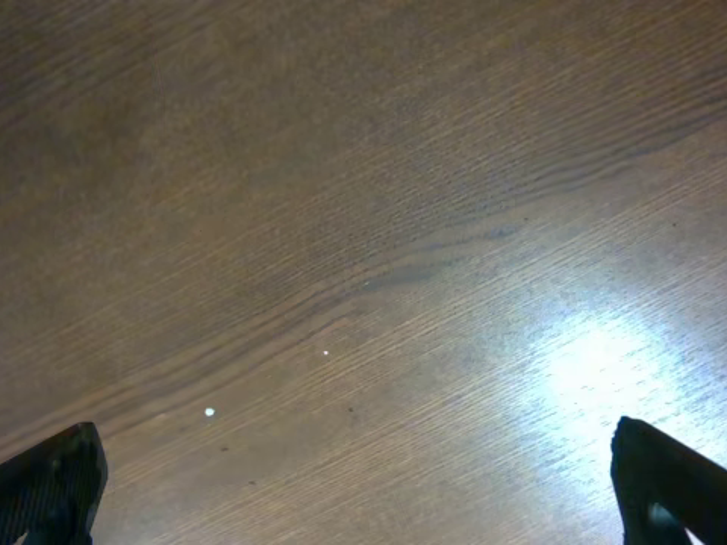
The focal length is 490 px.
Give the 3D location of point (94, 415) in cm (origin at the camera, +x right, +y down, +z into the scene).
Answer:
(-15.2, 8.1, 27.0)

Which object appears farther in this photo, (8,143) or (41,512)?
(8,143)

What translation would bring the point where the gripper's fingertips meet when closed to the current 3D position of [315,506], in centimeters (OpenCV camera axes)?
(-2.4, 10.5, 19.7)

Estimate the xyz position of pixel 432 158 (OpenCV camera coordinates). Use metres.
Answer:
(0.037, -0.062, 0.266)

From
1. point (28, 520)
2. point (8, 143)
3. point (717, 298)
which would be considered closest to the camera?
point (28, 520)

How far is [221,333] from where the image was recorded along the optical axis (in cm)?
27.0

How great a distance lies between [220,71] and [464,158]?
0.136m

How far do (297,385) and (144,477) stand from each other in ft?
0.344

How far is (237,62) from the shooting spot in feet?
0.815

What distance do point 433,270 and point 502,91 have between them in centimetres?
10.2

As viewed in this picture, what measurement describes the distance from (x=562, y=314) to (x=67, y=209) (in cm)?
27.9

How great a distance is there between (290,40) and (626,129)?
0.617 feet

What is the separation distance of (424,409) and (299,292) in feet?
0.331

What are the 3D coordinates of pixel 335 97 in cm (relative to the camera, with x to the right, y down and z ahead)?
(-1.5, -9.2, 25.6)

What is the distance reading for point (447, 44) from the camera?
0.846 ft

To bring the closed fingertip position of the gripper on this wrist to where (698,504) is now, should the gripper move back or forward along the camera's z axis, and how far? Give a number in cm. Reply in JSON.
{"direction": "back", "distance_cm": 2.1}

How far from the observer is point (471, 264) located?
0.912 feet

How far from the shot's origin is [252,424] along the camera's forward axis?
11.02 inches

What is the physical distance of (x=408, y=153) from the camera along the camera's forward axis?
26.5 centimetres

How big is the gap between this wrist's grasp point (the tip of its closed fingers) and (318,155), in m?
0.193

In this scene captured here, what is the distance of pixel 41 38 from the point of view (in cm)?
23.6

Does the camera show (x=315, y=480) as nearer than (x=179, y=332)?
No

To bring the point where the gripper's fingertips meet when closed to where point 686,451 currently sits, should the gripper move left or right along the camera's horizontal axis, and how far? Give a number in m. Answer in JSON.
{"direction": "right", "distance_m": 0.055}

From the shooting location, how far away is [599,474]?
1.010 ft

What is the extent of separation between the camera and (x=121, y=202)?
25.3 cm

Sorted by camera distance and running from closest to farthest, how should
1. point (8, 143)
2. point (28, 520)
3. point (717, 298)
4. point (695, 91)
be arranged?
point (28, 520), point (8, 143), point (695, 91), point (717, 298)
